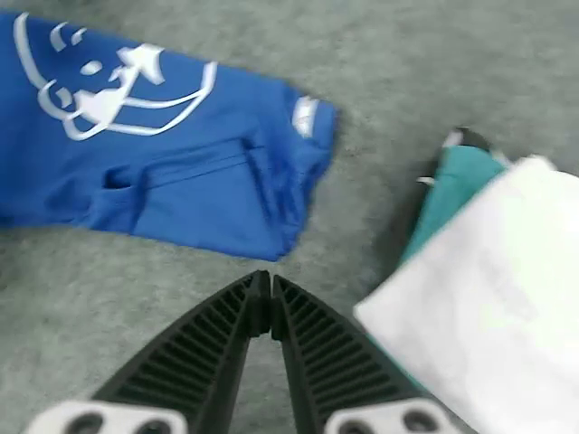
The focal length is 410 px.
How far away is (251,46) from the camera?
1.027 feet

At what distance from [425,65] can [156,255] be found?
0.841ft

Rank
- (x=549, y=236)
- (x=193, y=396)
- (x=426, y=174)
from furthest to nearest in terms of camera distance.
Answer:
(x=426, y=174) > (x=549, y=236) > (x=193, y=396)

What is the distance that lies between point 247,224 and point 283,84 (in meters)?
0.10

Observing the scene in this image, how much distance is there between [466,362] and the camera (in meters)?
0.26

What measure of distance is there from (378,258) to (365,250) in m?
0.01

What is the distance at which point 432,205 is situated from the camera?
0.29 metres

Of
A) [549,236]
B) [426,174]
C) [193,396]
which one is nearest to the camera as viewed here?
[193,396]

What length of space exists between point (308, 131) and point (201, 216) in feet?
0.31

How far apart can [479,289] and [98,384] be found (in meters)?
0.27

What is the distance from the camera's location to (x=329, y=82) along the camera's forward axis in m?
0.32

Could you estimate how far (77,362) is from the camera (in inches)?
11.01

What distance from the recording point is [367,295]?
31.0 cm

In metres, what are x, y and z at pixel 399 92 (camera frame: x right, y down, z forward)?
(0.081, -0.100, 0.326)

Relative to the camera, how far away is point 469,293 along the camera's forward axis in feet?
0.88

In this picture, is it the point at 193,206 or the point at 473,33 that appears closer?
the point at 193,206

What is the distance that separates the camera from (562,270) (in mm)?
267

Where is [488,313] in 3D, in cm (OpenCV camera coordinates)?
(12.4, 6.2, 26.7)

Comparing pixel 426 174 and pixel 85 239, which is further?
pixel 426 174

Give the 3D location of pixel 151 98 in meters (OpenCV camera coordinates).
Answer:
(-0.105, -0.086, 0.294)

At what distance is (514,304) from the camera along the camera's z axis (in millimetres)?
267

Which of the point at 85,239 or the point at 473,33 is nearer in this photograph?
the point at 85,239

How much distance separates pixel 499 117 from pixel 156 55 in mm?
274
